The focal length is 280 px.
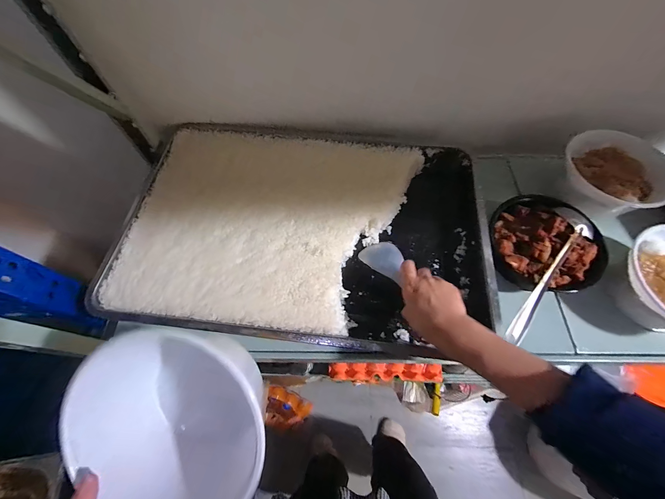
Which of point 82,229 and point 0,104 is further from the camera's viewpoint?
point 82,229

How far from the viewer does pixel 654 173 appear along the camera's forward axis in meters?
0.503

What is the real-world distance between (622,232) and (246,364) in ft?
2.204

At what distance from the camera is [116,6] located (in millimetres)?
417

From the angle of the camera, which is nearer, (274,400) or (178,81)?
(178,81)

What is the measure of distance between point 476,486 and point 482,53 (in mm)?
1439

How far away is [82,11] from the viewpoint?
38.9cm

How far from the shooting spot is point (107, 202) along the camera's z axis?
106.9 centimetres

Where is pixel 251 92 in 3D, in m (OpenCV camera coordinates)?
(-0.172, -0.333, 0.602)

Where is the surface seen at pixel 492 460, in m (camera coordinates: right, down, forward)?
(0.659, 0.871, 1.173)

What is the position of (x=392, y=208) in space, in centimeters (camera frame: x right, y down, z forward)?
(10.6, -7.1, 50.1)

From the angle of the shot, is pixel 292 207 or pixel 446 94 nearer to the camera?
pixel 292 207

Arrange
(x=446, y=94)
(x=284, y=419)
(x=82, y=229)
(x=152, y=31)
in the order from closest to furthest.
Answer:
(x=152, y=31)
(x=446, y=94)
(x=82, y=229)
(x=284, y=419)

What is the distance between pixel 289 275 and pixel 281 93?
42.2 cm

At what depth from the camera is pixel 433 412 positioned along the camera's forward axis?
1.135 meters

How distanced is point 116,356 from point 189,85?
0.509 meters

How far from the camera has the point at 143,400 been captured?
0.287 metres

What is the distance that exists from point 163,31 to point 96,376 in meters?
0.541

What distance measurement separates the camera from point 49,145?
2.675 ft

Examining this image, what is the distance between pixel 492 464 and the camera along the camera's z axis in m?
1.158

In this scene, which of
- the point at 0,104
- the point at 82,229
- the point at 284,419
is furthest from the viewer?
the point at 284,419

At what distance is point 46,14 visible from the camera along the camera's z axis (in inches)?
14.41

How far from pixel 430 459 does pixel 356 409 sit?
0.388m
